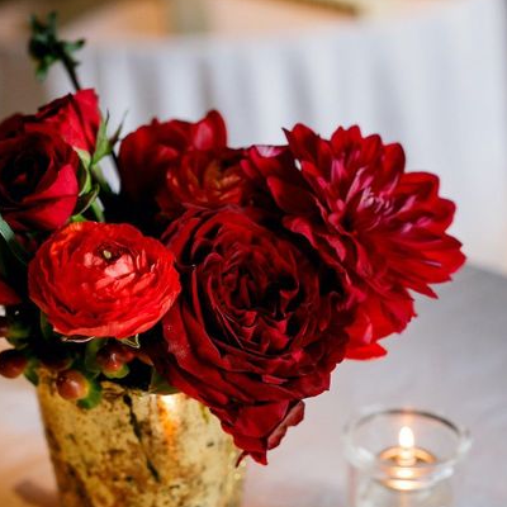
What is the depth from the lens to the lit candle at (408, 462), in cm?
68.5
